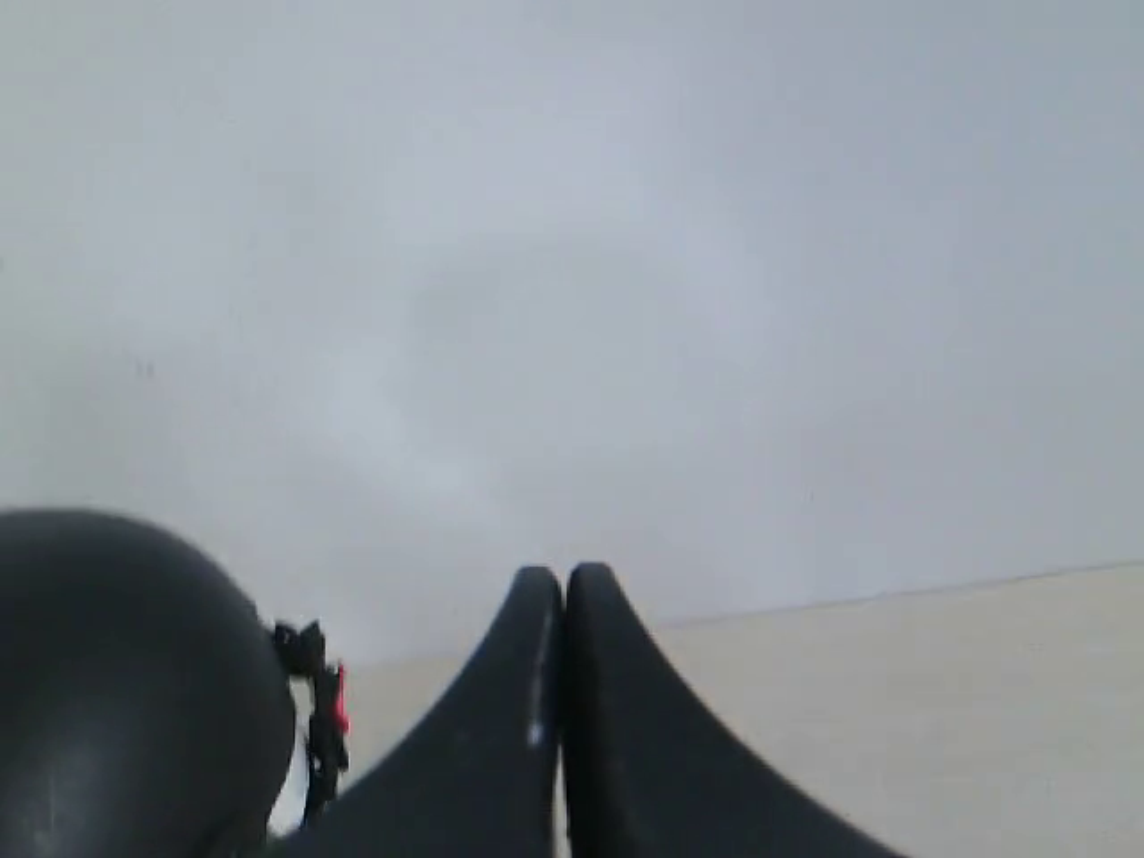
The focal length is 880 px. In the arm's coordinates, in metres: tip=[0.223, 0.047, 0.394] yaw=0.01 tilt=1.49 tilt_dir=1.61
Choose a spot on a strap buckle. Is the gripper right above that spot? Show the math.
Strap buckle: pixel (320, 708)
Spot straight below the gripper: below the picture
Offset right in the picture ≈ -0.167 m
Offset up in the picture ≈ 0.203 m
Picture right, in the arm's axes = (cos(yaw), sin(yaw)) = (cos(0.01), sin(0.01)) = (1.000, 0.010)
Picture up, in the arm's axes = (-sin(yaw), cos(yaw)) = (-0.010, 1.000)
Move = offset right × picture right + offset up × picture up = -0.167 × (1.000, 0.010) + 0.203 × (-0.010, 1.000) = (-0.169, 0.201) m
Goal = tip + move = (0.223, 0.047) + (-0.169, 0.201) = (0.054, 0.248) m
Distance to move = √((-0.169)² + 0.201²) = 0.263 m
Lined up (within 0.02 m)? 0.263 ≥ 0.02, so no
